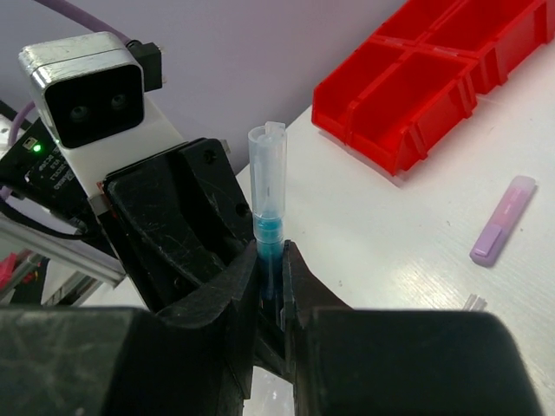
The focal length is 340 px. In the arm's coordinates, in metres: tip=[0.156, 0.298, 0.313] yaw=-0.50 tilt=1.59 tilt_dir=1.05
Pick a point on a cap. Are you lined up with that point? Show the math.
Cap: pixel (267, 173)
Where the gripper would land if lowered straight down: (445, 391)
Error right in the picture ≈ 0.028 m (as if seen from straight overhead; perspective puts the point's pixel left of the landing spot)
Error up in the picture ≈ -0.005 m (as if seen from straight overhead; perspective puts the point's pixel above the landing spot)
Picture right, in the arm's axes = (cos(yaw), sin(yaw)) = (cos(-0.50), sin(-0.50)) = (0.878, -0.479)
Picture up, in the arm's axes = (-sin(yaw), cos(yaw)) = (0.479, 0.878)
Move = error right · picture right + error up · picture up = 0.028 · (0.878, -0.479) + (-0.005) · (0.479, 0.878) = (0.022, -0.018) m
Goal = tip + move = (0.156, 0.298) + (0.022, -0.018) = (0.178, 0.280) m
Distance to move = √(0.022² + (-0.018)²) = 0.028 m
Lined up (within 0.02 m)? 0.028 ≥ 0.02, so no
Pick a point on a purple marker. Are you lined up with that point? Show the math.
Purple marker: pixel (503, 222)
Where the gripper would land if lowered straight down: (445, 391)
Error right in the picture ≈ 0.113 m
Error up in the picture ≈ 0.153 m
Picture right, in the arm's axes = (cos(yaw), sin(yaw)) = (cos(-0.50), sin(-0.50)) = (0.878, -0.479)
Picture up, in the arm's axes = (-sin(yaw), cos(yaw)) = (0.479, 0.878)
Move = error right · picture right + error up · picture up = 0.113 · (0.878, -0.479) + 0.153 · (0.479, 0.878) = (0.173, 0.080) m
Goal = tip + move = (0.156, 0.298) + (0.173, 0.080) = (0.329, 0.378) m
Distance to move = √(0.173² + 0.080²) = 0.191 m
Lined up (within 0.02 m)? 0.191 ≥ 0.02, so no
